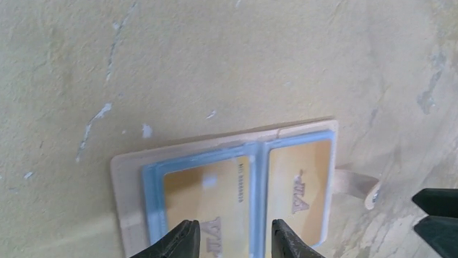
**What distance is the gold card at (206,188) from the robot's fingertips? Tell me briefly.**
0.041 m, roughly.

